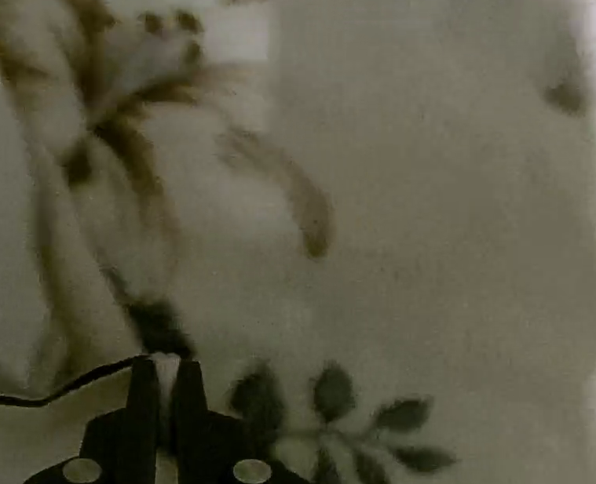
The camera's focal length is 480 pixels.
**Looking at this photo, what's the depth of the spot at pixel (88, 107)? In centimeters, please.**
About 14.1cm.

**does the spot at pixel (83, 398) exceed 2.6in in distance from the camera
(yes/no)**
Yes.

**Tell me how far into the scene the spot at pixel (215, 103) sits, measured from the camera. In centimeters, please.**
About 13.4cm.

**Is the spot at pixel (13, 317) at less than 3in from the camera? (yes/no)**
No.

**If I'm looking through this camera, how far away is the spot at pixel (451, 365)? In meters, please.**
About 0.127m.

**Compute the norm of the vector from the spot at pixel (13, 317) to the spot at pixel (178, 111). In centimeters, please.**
About 9.3cm.

